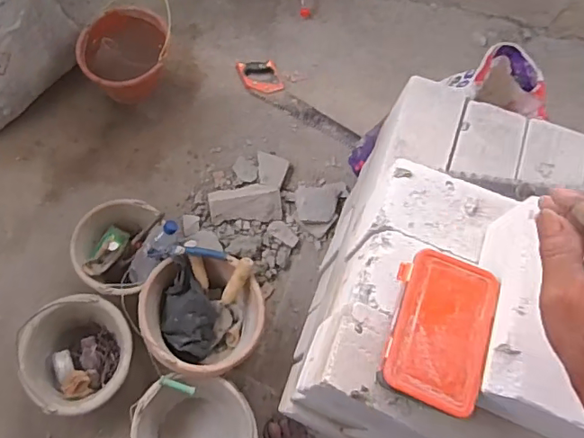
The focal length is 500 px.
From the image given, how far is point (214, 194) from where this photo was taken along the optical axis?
1.445 meters

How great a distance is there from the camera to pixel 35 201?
1.385 meters

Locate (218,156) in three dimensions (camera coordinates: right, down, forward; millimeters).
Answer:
(-230, -194, 1514)

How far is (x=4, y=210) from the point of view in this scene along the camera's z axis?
4.445ft

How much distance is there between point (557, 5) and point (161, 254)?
146.7 centimetres

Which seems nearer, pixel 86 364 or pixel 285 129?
pixel 86 364

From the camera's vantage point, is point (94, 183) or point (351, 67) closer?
point (94, 183)

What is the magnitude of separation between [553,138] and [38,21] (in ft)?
4.025

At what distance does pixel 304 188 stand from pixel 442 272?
3.079 ft

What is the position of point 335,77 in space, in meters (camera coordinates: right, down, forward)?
(0.132, -0.472, 1.689)

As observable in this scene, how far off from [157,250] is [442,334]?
0.788 metres

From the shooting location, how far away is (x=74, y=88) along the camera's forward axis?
1.468m

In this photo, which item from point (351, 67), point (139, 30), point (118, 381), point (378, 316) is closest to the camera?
point (378, 316)

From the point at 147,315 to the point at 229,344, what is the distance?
0.249 m

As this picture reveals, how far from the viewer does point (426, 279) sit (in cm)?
55.8

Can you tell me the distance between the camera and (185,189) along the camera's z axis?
1.502 metres

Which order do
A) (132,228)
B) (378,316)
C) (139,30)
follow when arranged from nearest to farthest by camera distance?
(378,316)
(132,228)
(139,30)

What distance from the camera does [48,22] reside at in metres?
1.282

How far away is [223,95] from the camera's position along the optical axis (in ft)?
5.185

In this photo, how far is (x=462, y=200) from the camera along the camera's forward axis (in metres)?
0.672

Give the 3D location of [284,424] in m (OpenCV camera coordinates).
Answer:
(-0.033, 0.479, 1.284)

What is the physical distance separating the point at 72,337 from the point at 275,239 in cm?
59.8

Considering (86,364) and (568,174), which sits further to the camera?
(86,364)
